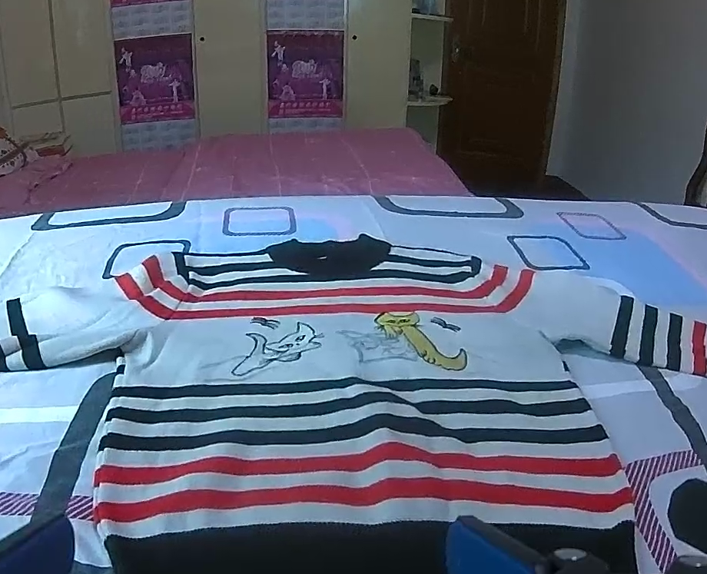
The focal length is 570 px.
> Determine whether the door at pixel column 502, row 40 is positioned at a distance of less than 7 m from the camera.
Yep
> Find the small striped sweater. Give the pixel, then the depth in m.
column 336, row 415, 0.44 m
